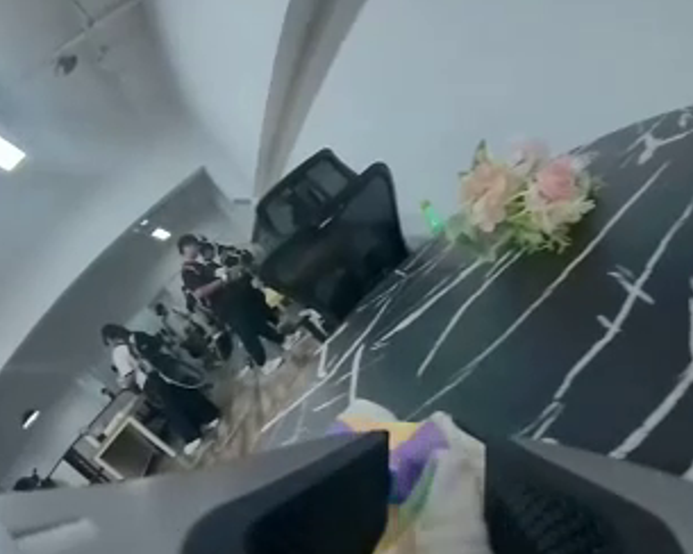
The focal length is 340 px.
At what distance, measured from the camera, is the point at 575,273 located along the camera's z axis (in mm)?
240

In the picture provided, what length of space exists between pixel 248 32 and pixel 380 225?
1.048m

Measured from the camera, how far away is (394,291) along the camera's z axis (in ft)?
1.744

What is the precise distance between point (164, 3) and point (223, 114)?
885 millimetres

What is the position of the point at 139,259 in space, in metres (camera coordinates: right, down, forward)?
(-2.717, -0.203, 4.416)

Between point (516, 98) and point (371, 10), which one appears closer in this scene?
point (516, 98)

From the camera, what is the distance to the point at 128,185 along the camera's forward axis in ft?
12.212

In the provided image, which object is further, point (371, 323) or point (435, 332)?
point (371, 323)

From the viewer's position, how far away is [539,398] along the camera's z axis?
184 millimetres

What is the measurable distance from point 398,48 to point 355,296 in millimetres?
849

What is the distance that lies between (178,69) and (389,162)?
235.1cm

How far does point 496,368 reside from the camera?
23.4 centimetres

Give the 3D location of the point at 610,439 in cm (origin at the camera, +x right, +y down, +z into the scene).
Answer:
(12.6, 8.5, 12.8)

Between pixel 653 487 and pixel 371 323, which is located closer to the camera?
pixel 653 487

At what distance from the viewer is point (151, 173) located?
376.9cm

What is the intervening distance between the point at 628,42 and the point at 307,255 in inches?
38.29

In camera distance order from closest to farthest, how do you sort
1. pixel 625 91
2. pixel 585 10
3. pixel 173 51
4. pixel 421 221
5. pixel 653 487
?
pixel 653 487 → pixel 585 10 → pixel 625 91 → pixel 421 221 → pixel 173 51

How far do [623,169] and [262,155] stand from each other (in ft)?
8.643

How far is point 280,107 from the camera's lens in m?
1.900

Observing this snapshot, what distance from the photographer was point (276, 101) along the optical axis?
1.766m

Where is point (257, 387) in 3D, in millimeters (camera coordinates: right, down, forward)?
(-968, 1160, 3673)

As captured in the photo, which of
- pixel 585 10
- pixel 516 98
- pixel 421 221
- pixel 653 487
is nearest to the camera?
pixel 653 487

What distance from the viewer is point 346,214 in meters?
1.036
